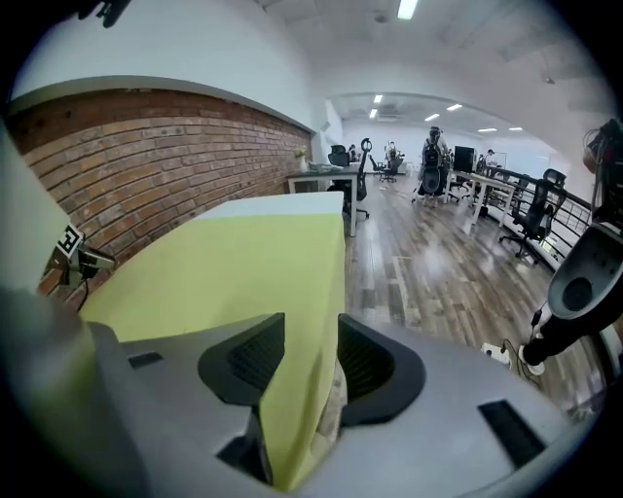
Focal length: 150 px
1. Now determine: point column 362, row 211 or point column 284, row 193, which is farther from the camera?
point column 362, row 211
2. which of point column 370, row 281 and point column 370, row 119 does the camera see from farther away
point column 370, row 119
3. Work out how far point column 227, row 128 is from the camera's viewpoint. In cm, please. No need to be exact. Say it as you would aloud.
seventy-eight centimetres
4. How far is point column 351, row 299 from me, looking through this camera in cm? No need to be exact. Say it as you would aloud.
one hundred centimetres
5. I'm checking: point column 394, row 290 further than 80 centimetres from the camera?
yes
